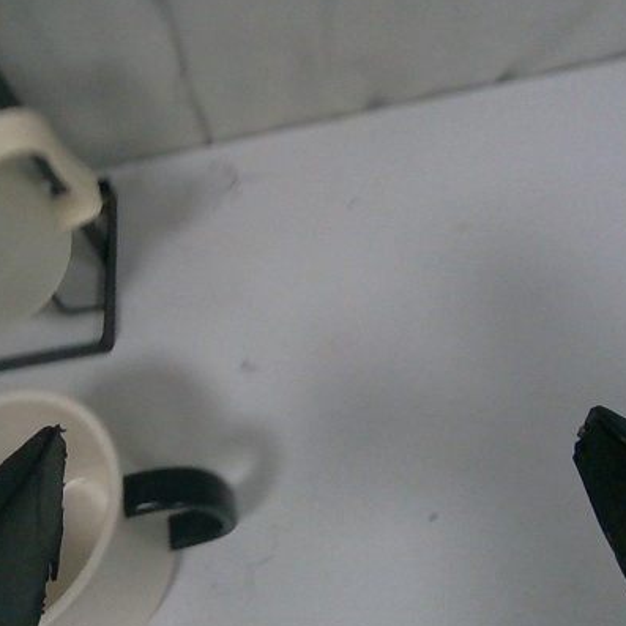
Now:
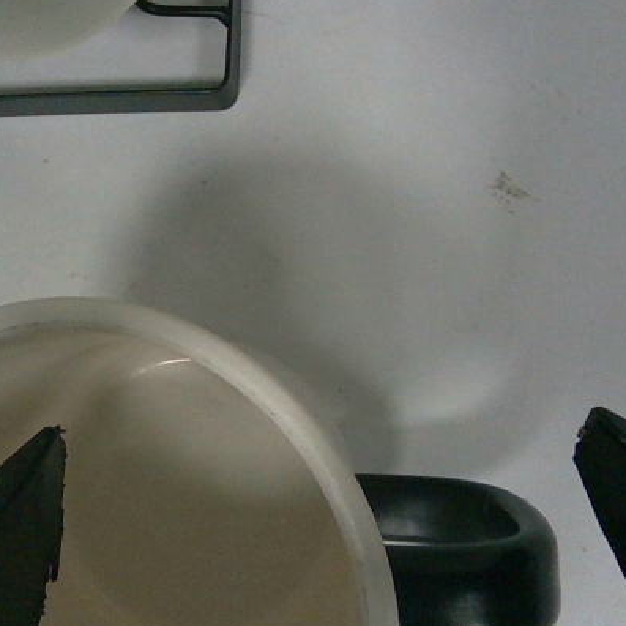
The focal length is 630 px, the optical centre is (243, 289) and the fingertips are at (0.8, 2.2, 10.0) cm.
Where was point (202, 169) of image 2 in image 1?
[95, 384]
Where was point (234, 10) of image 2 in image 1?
[108, 304]
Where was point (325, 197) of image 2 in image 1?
[158, 387]
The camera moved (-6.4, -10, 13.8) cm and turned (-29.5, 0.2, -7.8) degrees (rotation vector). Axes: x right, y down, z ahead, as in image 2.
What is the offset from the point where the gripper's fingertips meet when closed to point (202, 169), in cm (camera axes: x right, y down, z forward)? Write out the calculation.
Same point in image 1: (95, 384)
Lens distortion: small
Corrected for the turn = (95, 384) rotated by (29.5, -0.2, 7.8) degrees = (94, 25)
Parallax in y = 25 - 169 = -144 px
Pixels from centre = 25 - 289 = -264 px
Depth = (focal length · move down - pixels from centre · move ahead) / parallax = (630 · (-10) - (-264) · 13.8) / (-144) = (-6300 - (-3643.2)) / (-144) = -2656.8 / (-144) = 18.5 cm
Right of the camera = (x - centre x) · depth / focal length = (202 - 243) · 18.5 / 630 = -1.2 cm
Down from the camera = (y - centre y) · depth / focal length = (169 - 289) · 18.5 / 630 = -3.5 cm
From the fingertips = (right, down, depth) - fingertips = (-1.2, -3.5, 18.5) - (0.8, 2.2, 10.0) = (-2.0, -5.7, 8.5) cm
Between the fingers? no
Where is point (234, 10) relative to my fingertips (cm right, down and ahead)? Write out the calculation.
Same point in image 1: (108, 304)
Lens distortion: small
Corrected for the turn = (108, 304) rotated by (29.5, -0.2, 7.8) degrees = (110, -70)
Parallax in x = 110 - 234 = -124 px
Pixels from centre = 110 - 243 = -133 px
Depth = (focal length · move right - pixels from centre · move ahead) / parallax = (630 · (-6.4) - (-133) · 13.8) / (-124) = (-4032 - (-1835.4)) / (-124) = -2196.6 / (-124) = 17.7 cm
Right of the camera = (x - centre x) · depth / focal length = (234 - 243) · 17.7 / 630 = -0.3 cm
Down from the camera = (y - centre y) · depth / focal length = (10 - 289) · 17.7 / 630 = -7.8 cm
From the fingertips = (right, down, depth) - fingertips = (-0.3, -7.8, 17.7) - (0.8, 2.2, 10.0) = (-1.1, -10.0, 7.7) cm
Between the fingers? no
